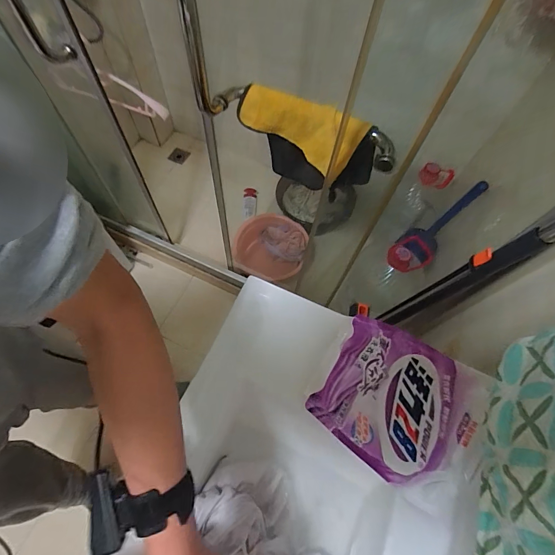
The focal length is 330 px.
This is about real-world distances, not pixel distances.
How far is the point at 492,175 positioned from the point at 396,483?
101.6cm

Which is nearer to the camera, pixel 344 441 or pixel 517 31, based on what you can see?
pixel 344 441

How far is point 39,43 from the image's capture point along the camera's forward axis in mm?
648

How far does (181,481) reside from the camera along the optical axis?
0.331 metres

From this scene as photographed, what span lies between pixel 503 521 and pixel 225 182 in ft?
5.232

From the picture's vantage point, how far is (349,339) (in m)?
0.526

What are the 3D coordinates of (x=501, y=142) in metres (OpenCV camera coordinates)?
(0.698, -0.429, 1.041)

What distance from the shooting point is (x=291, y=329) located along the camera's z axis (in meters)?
0.595

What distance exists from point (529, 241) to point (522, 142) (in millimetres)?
702

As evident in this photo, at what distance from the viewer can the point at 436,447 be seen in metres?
0.520

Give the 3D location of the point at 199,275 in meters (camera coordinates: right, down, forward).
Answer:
(-0.364, -0.016, 1.491)

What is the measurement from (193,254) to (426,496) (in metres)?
1.272

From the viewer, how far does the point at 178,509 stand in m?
0.316

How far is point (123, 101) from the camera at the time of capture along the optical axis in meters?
0.848

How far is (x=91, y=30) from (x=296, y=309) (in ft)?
4.203

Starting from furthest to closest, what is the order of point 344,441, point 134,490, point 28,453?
point 28,453, point 344,441, point 134,490

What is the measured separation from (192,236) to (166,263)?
0.210 metres

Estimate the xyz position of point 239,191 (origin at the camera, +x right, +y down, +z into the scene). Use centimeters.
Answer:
(-20.1, -45.5, 166.5)

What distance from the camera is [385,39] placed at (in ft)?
3.108

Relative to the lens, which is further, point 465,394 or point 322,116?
point 322,116

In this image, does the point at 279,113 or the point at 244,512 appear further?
the point at 279,113

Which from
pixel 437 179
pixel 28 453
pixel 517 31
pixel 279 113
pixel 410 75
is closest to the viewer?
pixel 279 113

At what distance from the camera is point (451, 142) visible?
113.3cm
